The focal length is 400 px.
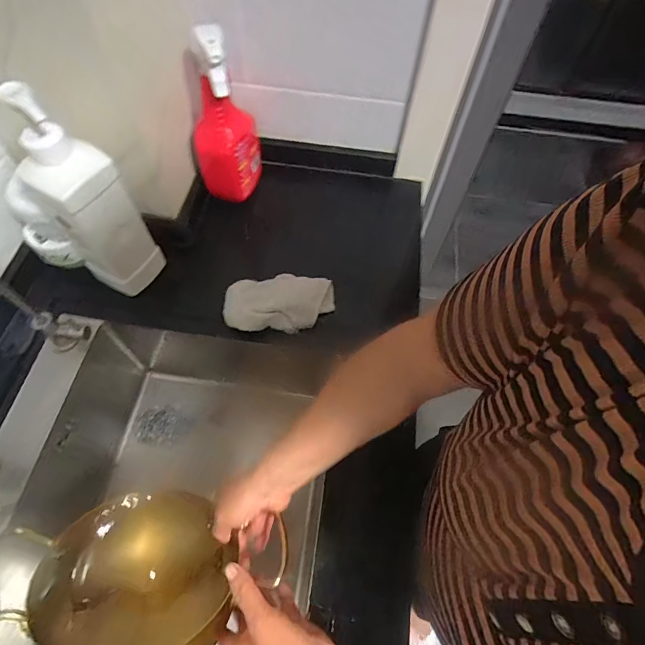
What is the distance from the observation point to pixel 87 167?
42.5cm

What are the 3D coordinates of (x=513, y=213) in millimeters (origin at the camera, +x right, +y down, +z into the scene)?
(814, -463, 1685)

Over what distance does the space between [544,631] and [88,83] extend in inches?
24.69

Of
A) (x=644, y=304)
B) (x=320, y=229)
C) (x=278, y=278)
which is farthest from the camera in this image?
(x=320, y=229)

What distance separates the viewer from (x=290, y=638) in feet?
1.075

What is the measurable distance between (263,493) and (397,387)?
17.6cm

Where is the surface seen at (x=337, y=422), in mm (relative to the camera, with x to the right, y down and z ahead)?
(15, 98, 391)

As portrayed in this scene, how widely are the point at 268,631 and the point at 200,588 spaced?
150 mm

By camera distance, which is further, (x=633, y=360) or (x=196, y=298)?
(x=196, y=298)

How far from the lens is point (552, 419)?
210 millimetres

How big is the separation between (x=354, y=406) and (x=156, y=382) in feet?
1.504

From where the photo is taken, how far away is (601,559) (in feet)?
0.608

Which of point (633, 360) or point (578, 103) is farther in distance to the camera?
point (578, 103)

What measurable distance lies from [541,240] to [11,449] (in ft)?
1.974

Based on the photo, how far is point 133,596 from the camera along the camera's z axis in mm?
411

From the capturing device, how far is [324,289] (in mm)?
598

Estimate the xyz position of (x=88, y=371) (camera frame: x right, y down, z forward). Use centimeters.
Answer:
(-42.6, 8.9, 72.1)

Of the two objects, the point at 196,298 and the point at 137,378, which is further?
the point at 137,378

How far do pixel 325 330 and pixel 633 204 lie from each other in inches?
16.79

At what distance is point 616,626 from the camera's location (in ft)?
0.581

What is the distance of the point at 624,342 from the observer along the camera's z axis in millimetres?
180

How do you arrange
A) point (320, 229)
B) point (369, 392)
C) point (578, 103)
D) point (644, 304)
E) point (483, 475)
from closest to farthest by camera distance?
1. point (644, 304)
2. point (483, 475)
3. point (369, 392)
4. point (320, 229)
5. point (578, 103)

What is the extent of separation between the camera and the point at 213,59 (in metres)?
0.477
